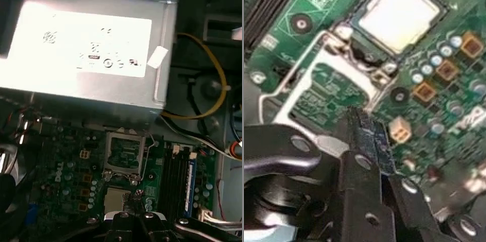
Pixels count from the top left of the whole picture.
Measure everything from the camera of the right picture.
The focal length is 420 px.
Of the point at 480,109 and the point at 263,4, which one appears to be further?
the point at 480,109

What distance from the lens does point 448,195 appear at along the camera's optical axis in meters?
0.28

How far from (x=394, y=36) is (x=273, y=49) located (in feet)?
0.23

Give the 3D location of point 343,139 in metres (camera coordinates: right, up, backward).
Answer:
(-0.008, -0.007, -0.154)

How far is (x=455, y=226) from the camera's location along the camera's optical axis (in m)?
0.12

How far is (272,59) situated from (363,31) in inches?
2.24

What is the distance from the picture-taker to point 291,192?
0.11m

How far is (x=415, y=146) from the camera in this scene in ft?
0.96

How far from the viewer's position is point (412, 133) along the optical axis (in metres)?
0.28

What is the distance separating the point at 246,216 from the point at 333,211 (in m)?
0.03

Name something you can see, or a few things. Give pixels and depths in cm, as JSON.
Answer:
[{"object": "cpu", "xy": [400, 15], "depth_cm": 23.3}, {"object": "socket", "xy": [360, 77], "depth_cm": 25.3}]

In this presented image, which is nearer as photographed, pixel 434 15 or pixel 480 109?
pixel 434 15

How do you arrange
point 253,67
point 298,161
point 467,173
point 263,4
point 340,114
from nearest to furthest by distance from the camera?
point 298,161
point 263,4
point 253,67
point 340,114
point 467,173

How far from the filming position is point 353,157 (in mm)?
122

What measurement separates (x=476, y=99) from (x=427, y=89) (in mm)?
34

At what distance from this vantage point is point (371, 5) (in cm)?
23.1

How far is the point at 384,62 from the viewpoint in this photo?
25.4cm

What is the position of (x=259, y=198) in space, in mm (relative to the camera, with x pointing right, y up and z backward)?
(-29, -21, -112)
